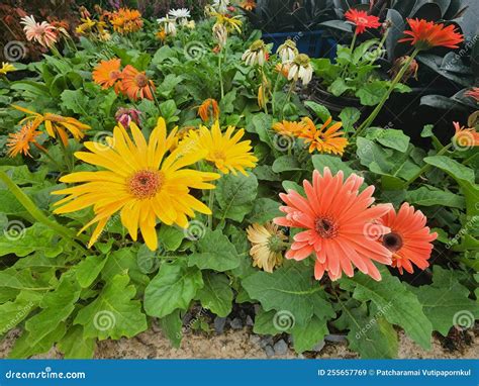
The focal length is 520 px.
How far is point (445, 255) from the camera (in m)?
0.46
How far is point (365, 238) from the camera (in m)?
0.32
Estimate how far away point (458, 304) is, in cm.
40.6
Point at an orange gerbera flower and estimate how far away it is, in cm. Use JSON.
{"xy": [336, 225], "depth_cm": 33.0}
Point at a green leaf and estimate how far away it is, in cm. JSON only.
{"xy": [393, 303], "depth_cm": 37.6}
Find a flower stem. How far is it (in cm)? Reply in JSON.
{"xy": [386, 95], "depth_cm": 47.0}
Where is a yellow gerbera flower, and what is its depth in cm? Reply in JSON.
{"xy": [137, 183], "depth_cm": 34.0}
